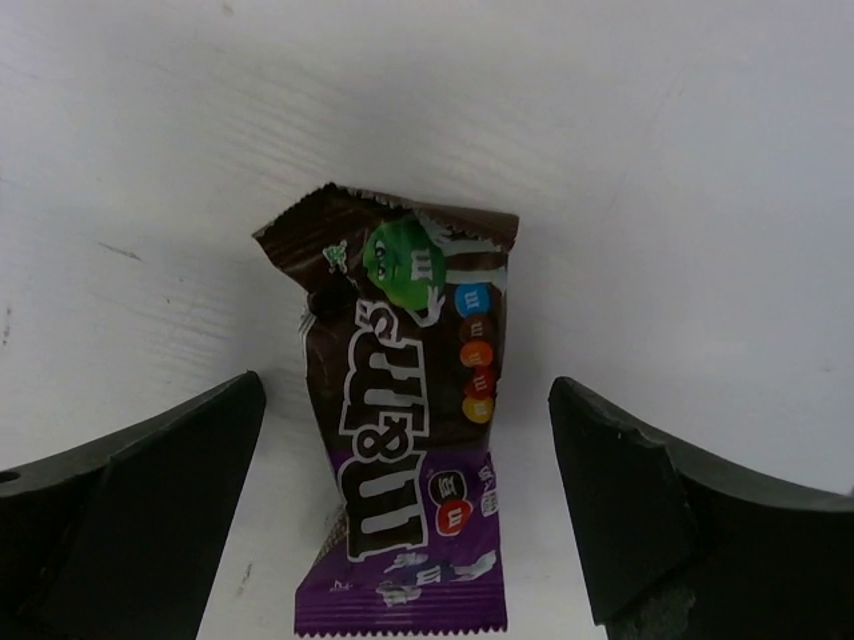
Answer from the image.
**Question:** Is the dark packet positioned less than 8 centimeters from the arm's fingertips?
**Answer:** Yes.

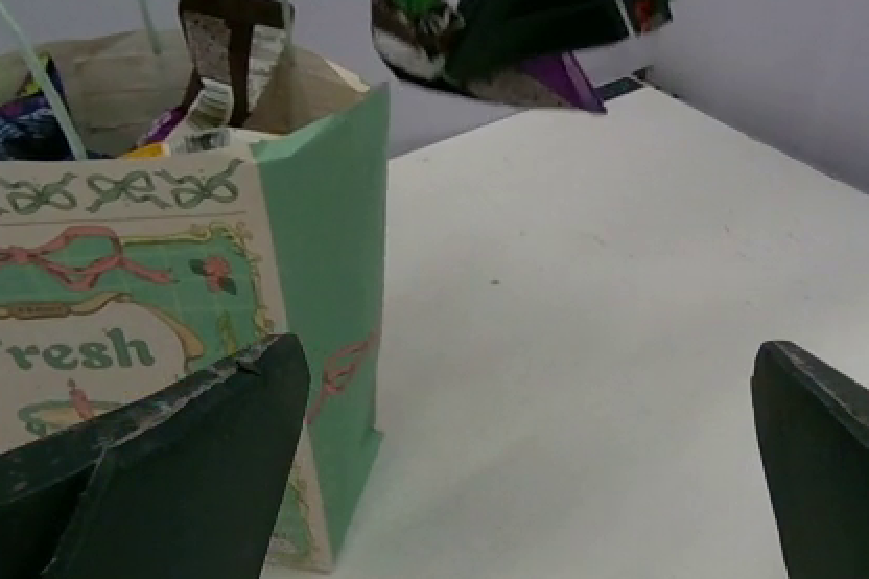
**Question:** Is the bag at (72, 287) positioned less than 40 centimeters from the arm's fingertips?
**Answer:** Yes.

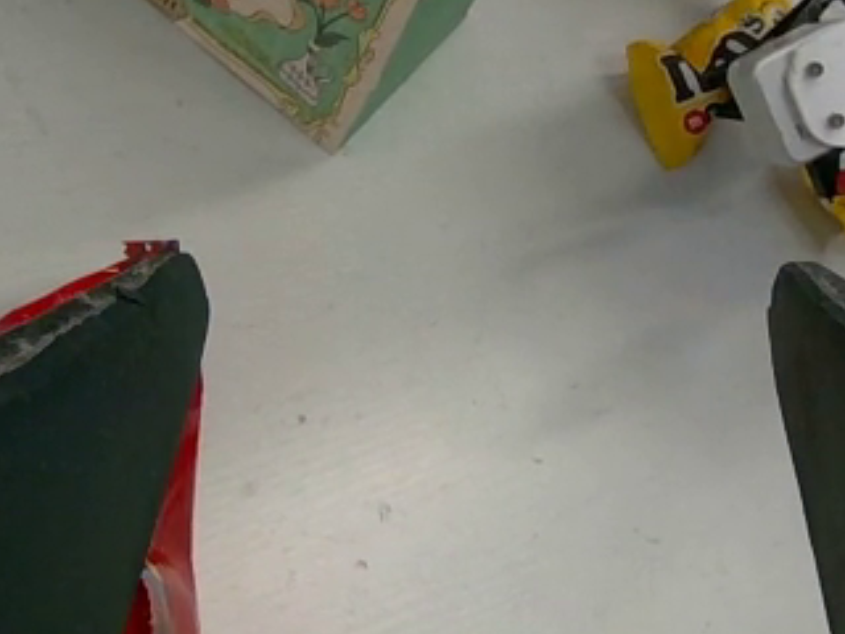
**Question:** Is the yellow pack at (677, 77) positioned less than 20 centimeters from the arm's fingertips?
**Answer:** No.

